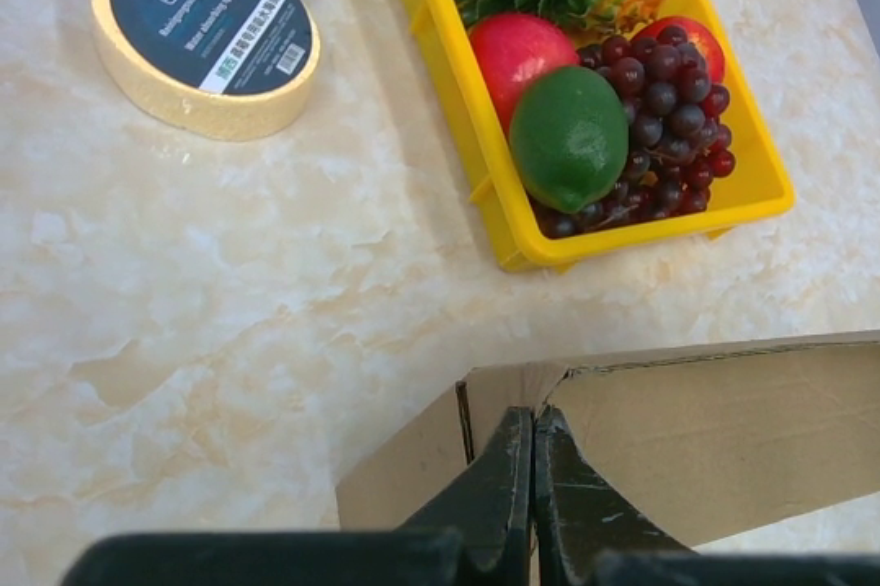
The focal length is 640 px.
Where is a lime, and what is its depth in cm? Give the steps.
Position in the image: (567, 136)
Edge pixels: (540, 79), (599, 196)
Span in the image = √((599 - 540)² + (196 - 79)²) = 131 px
True span ≈ 7.1 cm
Depth = focal length · true span / span in the image = 640 · 7.1 / 131 = 34.7 cm
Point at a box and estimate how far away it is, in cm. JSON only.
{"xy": [724, 439], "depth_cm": 22.3}
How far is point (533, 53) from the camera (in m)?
0.375
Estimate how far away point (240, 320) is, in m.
0.332
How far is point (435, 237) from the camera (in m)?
0.399
